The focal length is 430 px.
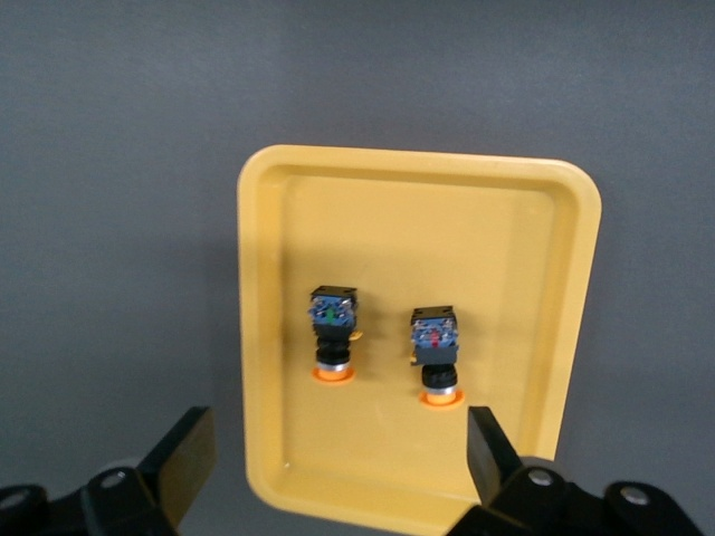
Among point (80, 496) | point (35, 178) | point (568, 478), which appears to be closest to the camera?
point (80, 496)

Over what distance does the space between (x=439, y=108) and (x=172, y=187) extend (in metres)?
0.239

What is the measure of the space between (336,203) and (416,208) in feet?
0.213

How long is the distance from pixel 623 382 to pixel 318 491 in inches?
11.37

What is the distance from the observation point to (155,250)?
40.2 cm

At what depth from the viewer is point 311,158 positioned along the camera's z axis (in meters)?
0.323

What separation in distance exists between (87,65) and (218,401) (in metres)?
0.328

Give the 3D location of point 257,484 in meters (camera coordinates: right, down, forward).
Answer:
(-0.098, 0.204, 0.408)

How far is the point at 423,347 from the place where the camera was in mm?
337

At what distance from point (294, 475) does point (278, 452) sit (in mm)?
28

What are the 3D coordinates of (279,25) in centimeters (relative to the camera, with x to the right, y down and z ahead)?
(-6.3, -19.0, 33.3)

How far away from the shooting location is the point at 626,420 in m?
0.356

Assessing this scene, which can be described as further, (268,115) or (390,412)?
(390,412)

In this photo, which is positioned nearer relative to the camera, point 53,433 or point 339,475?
point 339,475

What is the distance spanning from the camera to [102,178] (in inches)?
15.52

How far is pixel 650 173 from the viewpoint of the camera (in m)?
0.309

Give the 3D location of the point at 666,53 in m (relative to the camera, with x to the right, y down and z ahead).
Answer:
(0.207, -0.147, 0.291)

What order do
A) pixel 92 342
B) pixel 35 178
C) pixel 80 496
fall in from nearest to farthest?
1. pixel 80 496
2. pixel 35 178
3. pixel 92 342

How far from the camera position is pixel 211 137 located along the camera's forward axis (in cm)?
36.5

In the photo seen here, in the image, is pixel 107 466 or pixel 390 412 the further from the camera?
pixel 107 466

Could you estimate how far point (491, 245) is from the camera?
341 millimetres

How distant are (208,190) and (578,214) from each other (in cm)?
29.7

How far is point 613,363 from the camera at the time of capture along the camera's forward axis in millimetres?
346
